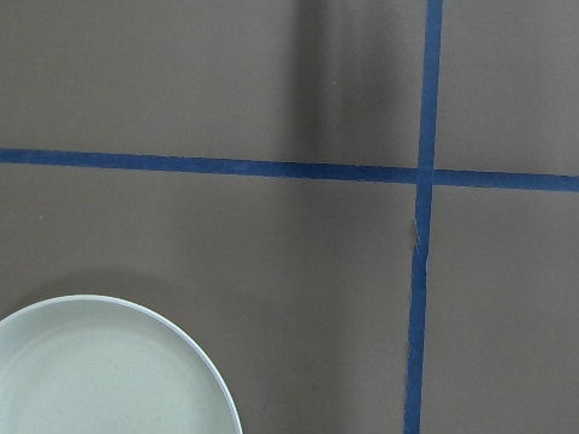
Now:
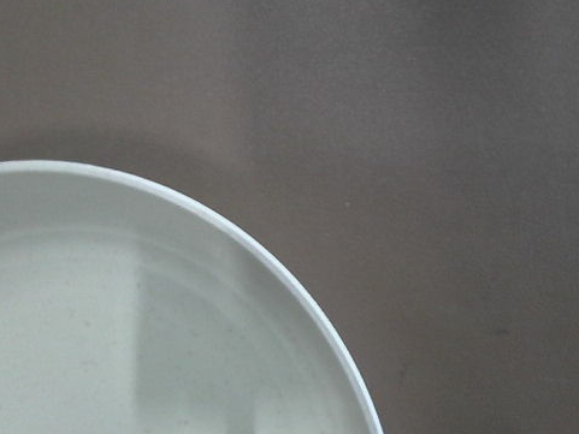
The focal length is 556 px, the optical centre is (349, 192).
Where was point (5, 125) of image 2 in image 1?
[80, 262]
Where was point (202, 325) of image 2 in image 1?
[168, 372]
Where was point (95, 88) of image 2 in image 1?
[126, 248]
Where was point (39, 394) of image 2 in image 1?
[86, 399]
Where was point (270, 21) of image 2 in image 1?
[216, 222]
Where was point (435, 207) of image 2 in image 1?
[287, 324]
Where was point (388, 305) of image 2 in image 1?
[260, 371]
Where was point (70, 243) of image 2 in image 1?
[108, 327]
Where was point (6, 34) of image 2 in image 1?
[84, 215]
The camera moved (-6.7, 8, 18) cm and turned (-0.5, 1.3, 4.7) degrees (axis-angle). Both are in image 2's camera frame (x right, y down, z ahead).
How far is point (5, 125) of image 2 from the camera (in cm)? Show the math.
Same point in image 1: (80, 262)
Lens distortion: small
With the camera's turn undone = (80, 262) rotated by (0.5, -1.3, -4.7) degrees = (71, 280)
Disparity in y = 280 − 125 = 155 px
Pixels from centre = 280 − 192 = 88 px
Depth = (focal length × move down − pixels from centre × move ahead) ÷ disparity = (556 × 8 − 88 × 18) ÷ 155 = (4448 − 1584) ÷ 155 = 2864 ÷ 155 = 18.5 cm
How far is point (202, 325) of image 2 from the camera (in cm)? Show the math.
Same point in image 1: (168, 372)
Lens distortion: small
With the camera's turn undone = (168, 372) rotated by (0.5, -1.3, -4.7) degrees = (170, 383)
Disparity in y = 383 − 325 = 58 px
Pixels from centre = 383 − 192 = 191 px
Depth = (focal length × move down − pixels from centre × move ahead) ÷ disparity = (556 × 8 − 191 × 18) ÷ 58 = (4448 − 3438) ÷ 58 = 1010 ÷ 58 = 17.4 cm
